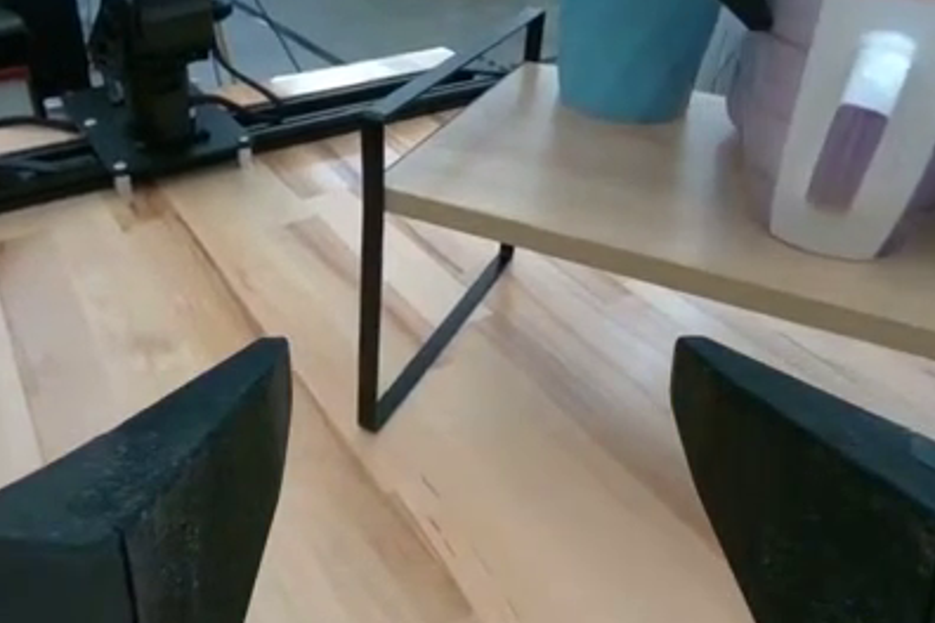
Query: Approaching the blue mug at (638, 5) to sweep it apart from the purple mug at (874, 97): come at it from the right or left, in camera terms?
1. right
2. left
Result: 1
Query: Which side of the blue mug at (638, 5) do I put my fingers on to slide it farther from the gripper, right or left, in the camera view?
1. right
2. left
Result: 2
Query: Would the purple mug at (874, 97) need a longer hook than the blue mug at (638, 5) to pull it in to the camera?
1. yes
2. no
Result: 2
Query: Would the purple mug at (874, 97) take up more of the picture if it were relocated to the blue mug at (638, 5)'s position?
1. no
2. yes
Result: 1
